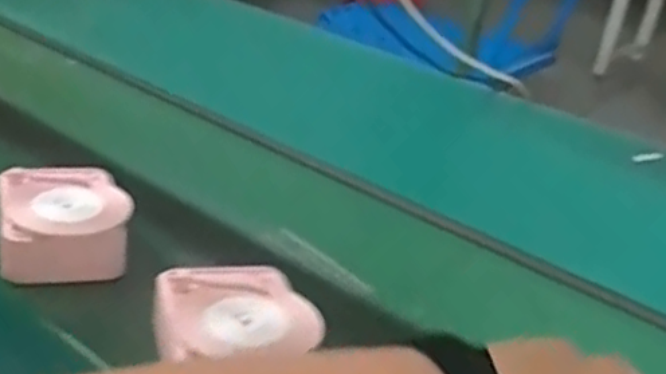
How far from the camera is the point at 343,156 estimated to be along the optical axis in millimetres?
1612

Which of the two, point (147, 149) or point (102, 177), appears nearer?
point (102, 177)

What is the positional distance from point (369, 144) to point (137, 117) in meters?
0.489

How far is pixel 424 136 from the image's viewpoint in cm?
151.9

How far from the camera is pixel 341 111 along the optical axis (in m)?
1.597

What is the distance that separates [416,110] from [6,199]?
0.908 metres

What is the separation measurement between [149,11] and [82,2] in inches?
4.45

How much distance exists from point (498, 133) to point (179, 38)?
1.939ft

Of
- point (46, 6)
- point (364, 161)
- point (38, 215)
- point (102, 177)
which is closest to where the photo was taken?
point (38, 215)

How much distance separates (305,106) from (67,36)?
44.5 cm

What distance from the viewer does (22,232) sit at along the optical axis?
2.227 feet

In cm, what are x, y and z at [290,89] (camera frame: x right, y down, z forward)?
(-7.9, -18.1, 161.9)

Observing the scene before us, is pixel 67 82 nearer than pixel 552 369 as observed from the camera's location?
No

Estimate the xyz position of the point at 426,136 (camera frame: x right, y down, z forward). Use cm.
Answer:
(15.8, -8.7, 151.3)

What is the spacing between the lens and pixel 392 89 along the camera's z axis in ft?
4.924

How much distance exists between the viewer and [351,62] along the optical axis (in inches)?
61.33

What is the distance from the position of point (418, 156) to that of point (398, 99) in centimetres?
10.6

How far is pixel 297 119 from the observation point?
1.649 m

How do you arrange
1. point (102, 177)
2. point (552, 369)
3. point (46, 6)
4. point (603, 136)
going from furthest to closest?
point (46, 6), point (603, 136), point (102, 177), point (552, 369)

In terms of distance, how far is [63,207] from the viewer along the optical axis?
707mm

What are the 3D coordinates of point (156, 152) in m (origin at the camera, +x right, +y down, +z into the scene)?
(-0.262, -0.052, 1.284)

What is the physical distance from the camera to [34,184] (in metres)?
0.744

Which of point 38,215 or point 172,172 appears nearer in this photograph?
point 38,215
